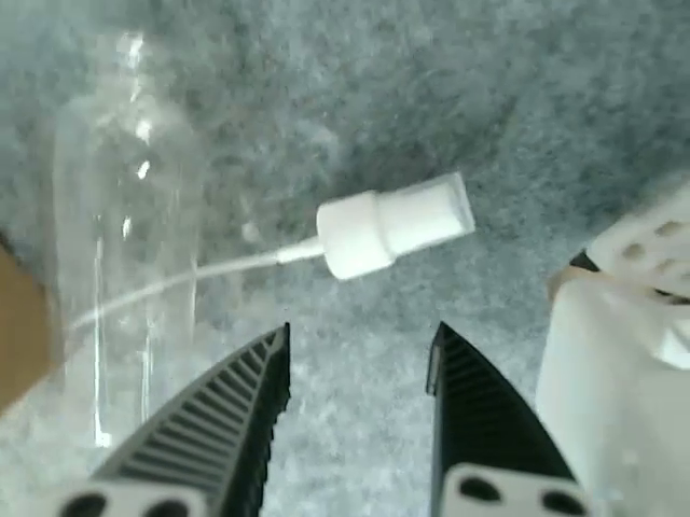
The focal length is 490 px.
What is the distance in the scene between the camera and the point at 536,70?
130mm

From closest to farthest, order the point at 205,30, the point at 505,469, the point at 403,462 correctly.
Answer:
the point at 505,469 → the point at 205,30 → the point at 403,462

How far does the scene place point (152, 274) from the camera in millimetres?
170

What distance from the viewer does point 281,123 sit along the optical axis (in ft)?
0.470

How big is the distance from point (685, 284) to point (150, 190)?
0.163 meters

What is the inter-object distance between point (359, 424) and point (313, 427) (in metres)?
0.019

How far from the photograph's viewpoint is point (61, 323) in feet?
0.603

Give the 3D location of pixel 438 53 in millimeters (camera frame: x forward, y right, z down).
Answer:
(131, 25, -56)

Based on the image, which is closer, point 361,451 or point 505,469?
point 505,469

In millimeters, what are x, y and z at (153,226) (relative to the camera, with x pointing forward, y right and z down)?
(163, -63, -11)

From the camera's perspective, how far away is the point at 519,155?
140 mm

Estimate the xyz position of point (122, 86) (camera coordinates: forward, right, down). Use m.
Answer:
(0.145, -0.065, -0.052)

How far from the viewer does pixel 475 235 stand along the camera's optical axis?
0.499 ft

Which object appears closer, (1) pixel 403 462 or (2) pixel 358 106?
(2) pixel 358 106

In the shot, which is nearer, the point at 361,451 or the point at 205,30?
the point at 205,30

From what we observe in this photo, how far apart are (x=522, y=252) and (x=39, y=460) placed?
8.84 inches

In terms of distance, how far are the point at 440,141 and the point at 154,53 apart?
8.6cm

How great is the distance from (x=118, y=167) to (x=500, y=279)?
128 mm

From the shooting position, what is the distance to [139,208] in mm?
160

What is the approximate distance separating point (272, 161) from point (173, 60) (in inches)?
1.54

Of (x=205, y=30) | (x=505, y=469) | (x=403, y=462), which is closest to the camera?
(x=505, y=469)

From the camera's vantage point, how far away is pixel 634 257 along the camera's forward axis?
13.9cm

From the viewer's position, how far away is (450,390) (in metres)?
0.096
